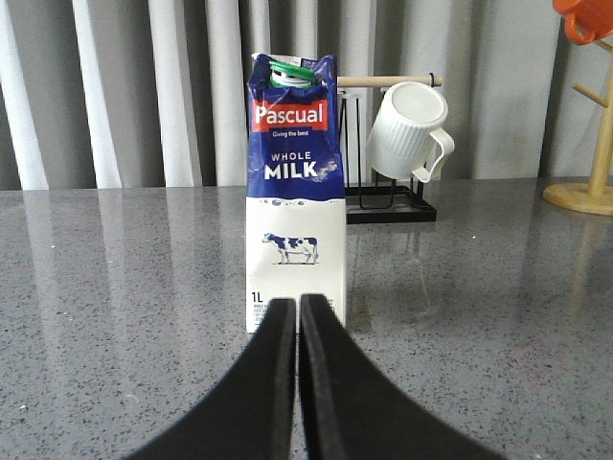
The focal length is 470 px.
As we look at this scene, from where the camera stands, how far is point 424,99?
1.821 ft

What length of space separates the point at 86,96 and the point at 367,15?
43.9 cm

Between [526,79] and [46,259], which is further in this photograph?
[526,79]

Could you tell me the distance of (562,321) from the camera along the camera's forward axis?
38.0 cm

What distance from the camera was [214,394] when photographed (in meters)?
0.072

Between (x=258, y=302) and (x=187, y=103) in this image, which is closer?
(x=258, y=302)

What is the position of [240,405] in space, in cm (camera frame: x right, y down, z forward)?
(-1.0, 2.9, 6.9)

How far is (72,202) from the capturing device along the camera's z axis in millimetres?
678

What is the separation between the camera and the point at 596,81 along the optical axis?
2.592ft

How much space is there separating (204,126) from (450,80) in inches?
16.21

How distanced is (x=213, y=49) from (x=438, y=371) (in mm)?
572

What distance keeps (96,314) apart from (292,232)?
7.45 inches

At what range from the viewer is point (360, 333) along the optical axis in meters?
0.361

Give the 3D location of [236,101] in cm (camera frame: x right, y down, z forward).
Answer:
(-11.0, -16.7, 73.0)

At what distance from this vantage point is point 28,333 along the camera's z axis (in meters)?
0.360

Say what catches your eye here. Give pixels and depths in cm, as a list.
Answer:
- milk (295, 192): 31.2 cm

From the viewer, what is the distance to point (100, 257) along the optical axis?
49.6cm

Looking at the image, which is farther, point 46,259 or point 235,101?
point 235,101
